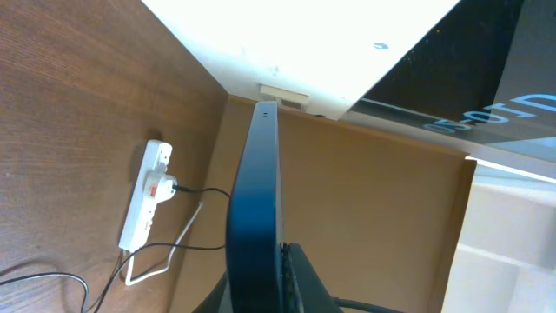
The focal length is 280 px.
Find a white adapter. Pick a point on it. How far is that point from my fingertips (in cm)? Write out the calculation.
Where the fingertips would meet: at (275, 256), depth: about 9.5 cm
White adapter: at (153, 191), depth: about 49.6 cm
Ahead = object depth - fingertip depth = 49.6 - 9.5 = 40.1 cm
Right of the fingertips: about -22.0 cm
Down from the fingertips: about 2.8 cm
Distance = sqrt(ahead^2 + right^2 + down^2) = sqrt(40.1^2 + (-22.0)^2 + 2.8^2) = 45.8 cm
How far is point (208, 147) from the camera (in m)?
0.871
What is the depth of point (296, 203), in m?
0.891
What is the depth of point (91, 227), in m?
0.422
